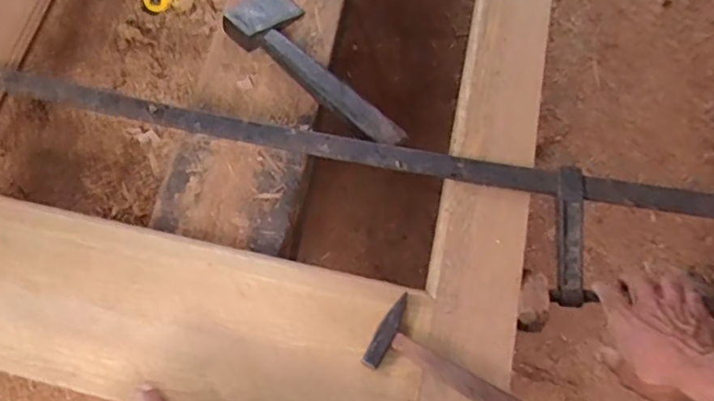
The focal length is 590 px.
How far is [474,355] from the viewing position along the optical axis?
0.654 meters

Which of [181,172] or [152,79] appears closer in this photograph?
[181,172]

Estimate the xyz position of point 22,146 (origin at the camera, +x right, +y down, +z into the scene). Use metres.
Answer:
(-0.562, -0.090, 0.945)

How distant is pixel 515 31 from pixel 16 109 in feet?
2.672

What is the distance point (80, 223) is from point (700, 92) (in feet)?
5.253

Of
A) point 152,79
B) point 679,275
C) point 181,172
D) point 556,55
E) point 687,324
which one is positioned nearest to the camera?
point 687,324

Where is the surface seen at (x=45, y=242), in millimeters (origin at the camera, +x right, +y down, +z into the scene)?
(-375, 50, 678)

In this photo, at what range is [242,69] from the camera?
2.725 feet

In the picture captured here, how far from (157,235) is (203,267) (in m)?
0.071

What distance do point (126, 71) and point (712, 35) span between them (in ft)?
5.161

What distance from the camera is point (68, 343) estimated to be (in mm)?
635

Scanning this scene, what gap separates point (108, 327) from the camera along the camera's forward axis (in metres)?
0.647

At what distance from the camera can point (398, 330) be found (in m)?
0.651

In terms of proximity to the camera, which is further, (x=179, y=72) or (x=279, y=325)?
(x=179, y=72)

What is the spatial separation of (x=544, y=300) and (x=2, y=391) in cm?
78.8

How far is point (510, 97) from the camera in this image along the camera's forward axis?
778 millimetres

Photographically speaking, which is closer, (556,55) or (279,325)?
(279,325)

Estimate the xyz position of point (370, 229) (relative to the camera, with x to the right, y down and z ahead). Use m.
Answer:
(0.030, 0.070, 1.415)

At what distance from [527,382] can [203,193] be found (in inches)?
36.36

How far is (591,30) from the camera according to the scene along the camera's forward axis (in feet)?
5.439

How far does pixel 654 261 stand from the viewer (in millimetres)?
1435

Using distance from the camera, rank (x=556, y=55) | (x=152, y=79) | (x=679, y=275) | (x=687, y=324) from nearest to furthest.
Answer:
1. (x=687, y=324)
2. (x=152, y=79)
3. (x=679, y=275)
4. (x=556, y=55)

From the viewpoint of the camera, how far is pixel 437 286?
2.253 ft
